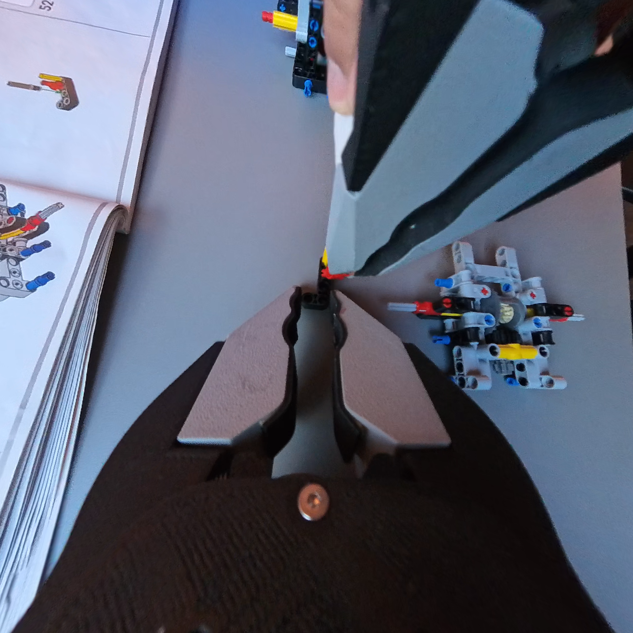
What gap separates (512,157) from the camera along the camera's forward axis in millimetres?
68

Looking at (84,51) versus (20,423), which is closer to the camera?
(20,423)

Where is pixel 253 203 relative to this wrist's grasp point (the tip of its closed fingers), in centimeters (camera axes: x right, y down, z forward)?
(-3.8, -5.4, 1.1)

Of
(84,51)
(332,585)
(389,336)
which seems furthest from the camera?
(84,51)

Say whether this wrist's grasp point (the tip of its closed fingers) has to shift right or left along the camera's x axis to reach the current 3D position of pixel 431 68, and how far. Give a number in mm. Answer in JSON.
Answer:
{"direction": "right", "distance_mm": 20}

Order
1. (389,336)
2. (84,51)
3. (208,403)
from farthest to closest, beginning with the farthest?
(84,51)
(389,336)
(208,403)

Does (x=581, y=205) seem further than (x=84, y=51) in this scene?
Yes

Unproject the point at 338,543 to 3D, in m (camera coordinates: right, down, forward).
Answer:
(0.004, 0.038, 0.045)

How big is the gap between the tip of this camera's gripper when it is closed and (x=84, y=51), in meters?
0.204

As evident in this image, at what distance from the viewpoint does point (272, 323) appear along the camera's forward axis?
10.4 centimetres

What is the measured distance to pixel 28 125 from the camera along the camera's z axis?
144 millimetres

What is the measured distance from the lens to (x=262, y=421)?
0.068 metres

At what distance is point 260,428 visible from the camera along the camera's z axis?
67 millimetres

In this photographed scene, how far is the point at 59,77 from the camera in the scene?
0.506 feet

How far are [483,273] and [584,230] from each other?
0.126m

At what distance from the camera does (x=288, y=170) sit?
17.3 centimetres

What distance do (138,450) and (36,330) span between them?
0.326 ft

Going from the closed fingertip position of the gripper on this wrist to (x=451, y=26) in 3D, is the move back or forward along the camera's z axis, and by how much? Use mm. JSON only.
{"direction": "back", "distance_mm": 112}

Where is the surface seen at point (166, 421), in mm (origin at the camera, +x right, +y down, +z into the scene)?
(-38, 27, 68)

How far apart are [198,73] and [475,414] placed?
251mm

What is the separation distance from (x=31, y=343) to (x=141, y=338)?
39 mm

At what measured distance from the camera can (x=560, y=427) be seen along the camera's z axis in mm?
162

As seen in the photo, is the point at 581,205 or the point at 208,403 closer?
the point at 208,403

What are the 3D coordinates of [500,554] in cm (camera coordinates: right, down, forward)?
(3.0, 3.9, 4.3)

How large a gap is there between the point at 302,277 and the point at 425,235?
77mm

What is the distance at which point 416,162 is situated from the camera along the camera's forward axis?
0.213 feet

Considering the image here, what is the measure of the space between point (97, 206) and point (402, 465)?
6.67 inches
